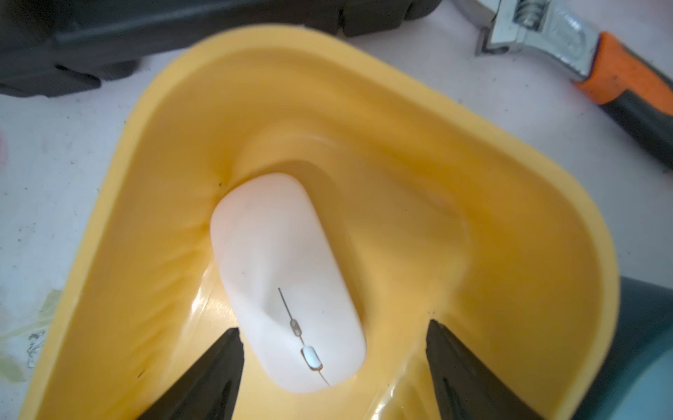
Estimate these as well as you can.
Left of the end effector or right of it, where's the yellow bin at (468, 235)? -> right
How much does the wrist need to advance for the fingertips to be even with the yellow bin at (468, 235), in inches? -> 1.8
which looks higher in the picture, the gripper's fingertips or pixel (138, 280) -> pixel (138, 280)
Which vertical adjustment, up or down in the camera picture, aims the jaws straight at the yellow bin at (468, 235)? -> up
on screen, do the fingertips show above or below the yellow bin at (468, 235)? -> below
